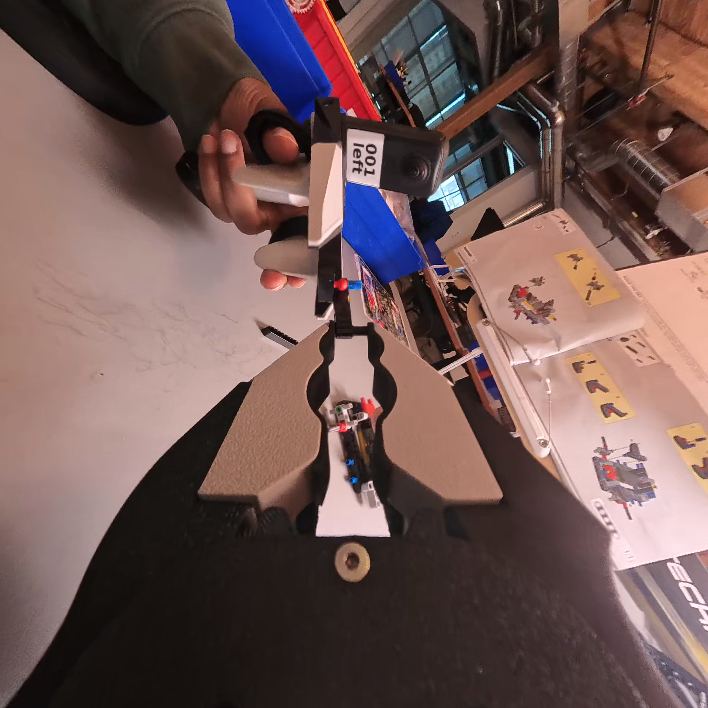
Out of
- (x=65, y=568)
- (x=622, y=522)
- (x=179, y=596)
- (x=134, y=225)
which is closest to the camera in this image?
(x=179, y=596)

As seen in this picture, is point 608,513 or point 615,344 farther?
point 615,344

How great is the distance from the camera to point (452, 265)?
2187mm

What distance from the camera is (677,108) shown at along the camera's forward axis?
2.735m

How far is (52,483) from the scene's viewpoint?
115mm

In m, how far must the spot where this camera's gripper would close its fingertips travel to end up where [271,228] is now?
0.126

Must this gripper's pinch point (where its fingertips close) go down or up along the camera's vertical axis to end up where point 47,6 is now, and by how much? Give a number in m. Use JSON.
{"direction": "up", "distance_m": 0.195}

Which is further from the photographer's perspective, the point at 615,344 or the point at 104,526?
the point at 615,344

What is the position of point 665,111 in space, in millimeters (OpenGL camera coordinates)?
(3351, 2616, -3200)

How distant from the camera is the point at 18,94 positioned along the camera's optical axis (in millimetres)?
165

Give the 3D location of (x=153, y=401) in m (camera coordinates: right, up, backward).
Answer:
(-0.107, -0.025, -0.158)

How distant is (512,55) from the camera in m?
4.240

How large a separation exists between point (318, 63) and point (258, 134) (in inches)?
20.61

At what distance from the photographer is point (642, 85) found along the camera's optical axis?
2827 mm

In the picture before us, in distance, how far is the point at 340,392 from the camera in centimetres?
32.8

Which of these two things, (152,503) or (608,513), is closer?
(152,503)

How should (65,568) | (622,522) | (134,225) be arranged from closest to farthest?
(65,568)
(134,225)
(622,522)

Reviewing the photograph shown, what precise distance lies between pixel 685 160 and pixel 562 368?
4.661 metres

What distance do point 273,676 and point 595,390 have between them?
0.501 meters

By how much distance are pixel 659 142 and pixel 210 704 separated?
204.22 inches

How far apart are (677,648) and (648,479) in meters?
0.178

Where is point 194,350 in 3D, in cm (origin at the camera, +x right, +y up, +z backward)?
(-10.4, 0.3, -19.2)

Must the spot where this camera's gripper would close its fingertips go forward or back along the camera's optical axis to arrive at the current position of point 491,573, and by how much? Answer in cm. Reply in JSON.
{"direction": "back", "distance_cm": 10.4}

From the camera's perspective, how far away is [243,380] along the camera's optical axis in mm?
218

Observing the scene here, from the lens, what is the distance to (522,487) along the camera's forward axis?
0.065 meters

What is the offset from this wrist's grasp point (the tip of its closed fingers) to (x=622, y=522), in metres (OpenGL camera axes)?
(0.310, -0.209, -0.190)

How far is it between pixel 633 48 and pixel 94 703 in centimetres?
514.5
